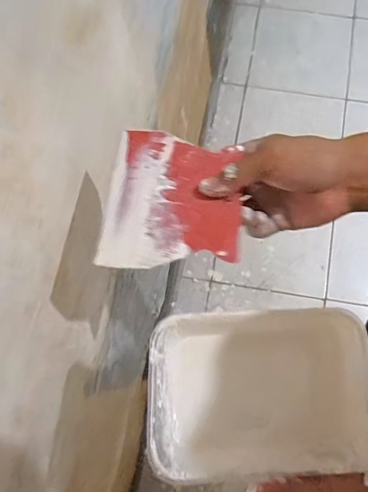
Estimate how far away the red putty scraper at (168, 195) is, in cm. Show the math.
Edges: (106, 203), (241, 204)
Physical size ≈ 11.1 cm
Size in the image = √((241 - 106)² + (204 - 203)²) = 135 px
Focal length ≈ 390 px
Distance from the camera = focal length · physical size / size in the image = 390 · 11.1 / 135 = 32.1 cm
